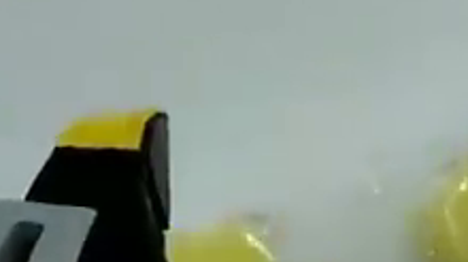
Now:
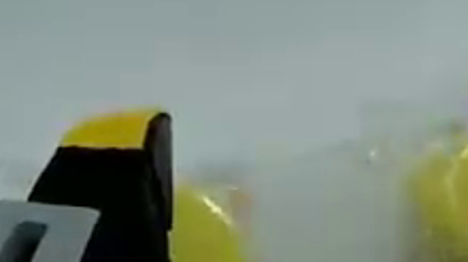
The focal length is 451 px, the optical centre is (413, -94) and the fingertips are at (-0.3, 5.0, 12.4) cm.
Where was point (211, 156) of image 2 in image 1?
[230, 201]
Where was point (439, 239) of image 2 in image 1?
[442, 260]
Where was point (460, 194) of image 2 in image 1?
[459, 222]
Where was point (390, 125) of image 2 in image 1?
[396, 166]
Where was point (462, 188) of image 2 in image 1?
[460, 216]
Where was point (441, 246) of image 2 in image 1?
out of view
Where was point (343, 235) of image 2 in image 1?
[359, 260]
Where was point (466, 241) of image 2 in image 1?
[467, 260]
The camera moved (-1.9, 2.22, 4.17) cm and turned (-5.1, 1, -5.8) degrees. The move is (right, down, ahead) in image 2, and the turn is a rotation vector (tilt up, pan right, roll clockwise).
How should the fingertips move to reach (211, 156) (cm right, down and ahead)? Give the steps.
In image 1: (230, 201)
Lens distortion: too large to triangulate
Depth ≈ 16.3 cm
Right of the camera ≈ -9.0 cm
Down from the camera ≈ 11.1 cm
Offset = (right, down, depth) − fingertips = (-9.0, 11.1, 16.3) − (-0.3, 5.0, 12.4) = (-8.7, 6.1, 3.9) cm
Between the fingers? no
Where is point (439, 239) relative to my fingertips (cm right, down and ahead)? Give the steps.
In image 1: (442, 260)
Lens distortion: too large to triangulate
Depth ≈ 17.6 cm
Right of the camera ≈ 1.2 cm
Down from the camera ≈ 16.2 cm
Offset = (right, down, depth) − fingertips = (1.2, 16.2, 17.6) − (-0.3, 5.0, 12.4) = (1.5, 11.2, 5.2) cm
Between the fingers? no
